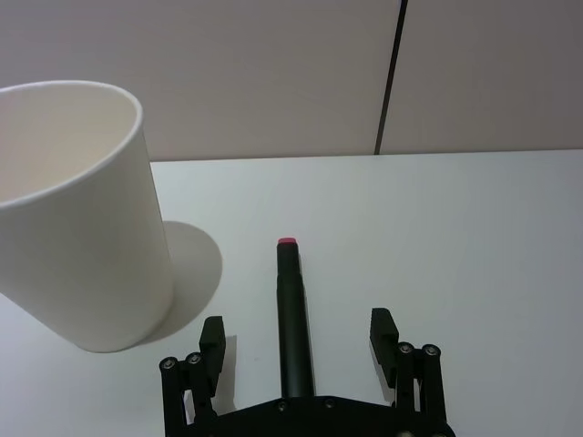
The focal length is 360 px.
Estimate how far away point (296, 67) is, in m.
0.26
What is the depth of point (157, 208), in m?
0.17
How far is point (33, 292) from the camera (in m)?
0.14
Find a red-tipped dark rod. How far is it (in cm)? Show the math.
Location: (289, 282)
Opposite edges: (278, 318), (307, 316)
Apparent span = √((307 - 278)² + (318 - 316)²) = 29 px
Real span ≈ 1.5 cm
Distance from the camera = focal length × real span / apparent span = 360 × 1.5 / 29 = 18.6 cm
